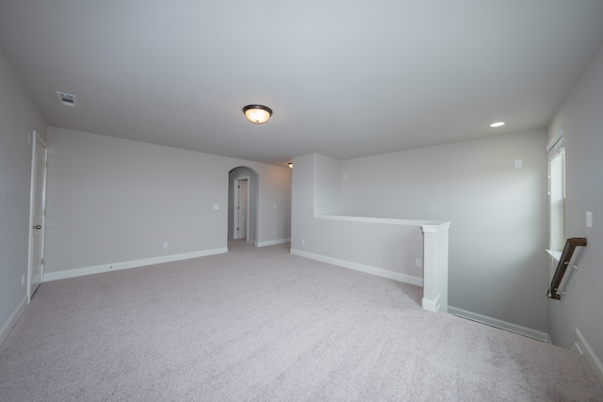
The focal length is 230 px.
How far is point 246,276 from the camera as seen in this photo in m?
3.86

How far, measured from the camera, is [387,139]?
4113mm

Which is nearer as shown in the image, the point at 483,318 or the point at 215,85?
the point at 215,85

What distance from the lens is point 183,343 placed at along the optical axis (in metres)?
2.03

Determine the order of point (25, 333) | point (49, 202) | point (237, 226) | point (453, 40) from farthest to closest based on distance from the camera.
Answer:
point (237, 226) > point (49, 202) > point (25, 333) > point (453, 40)

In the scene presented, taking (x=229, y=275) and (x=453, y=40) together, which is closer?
(x=453, y=40)

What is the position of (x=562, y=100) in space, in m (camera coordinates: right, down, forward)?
(2.85, -1.10, 2.51)

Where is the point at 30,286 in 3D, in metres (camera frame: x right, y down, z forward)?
(-3.32, 1.05, 2.83)

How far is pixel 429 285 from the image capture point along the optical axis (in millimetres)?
2744

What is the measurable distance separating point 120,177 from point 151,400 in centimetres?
405

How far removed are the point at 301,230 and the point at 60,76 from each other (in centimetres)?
440

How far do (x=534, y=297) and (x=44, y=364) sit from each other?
5773 mm

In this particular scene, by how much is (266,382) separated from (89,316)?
220cm

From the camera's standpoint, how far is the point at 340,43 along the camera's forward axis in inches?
66.6

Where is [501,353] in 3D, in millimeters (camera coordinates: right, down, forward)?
(1667, 1271, 1919)

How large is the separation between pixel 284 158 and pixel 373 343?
4.53m

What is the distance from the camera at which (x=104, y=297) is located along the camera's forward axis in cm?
295

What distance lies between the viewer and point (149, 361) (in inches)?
70.7

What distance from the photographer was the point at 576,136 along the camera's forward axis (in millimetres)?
2209

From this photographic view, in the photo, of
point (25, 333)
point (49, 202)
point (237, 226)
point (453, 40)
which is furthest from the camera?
point (237, 226)

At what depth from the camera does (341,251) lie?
4.62 m

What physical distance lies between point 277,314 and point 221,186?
382cm
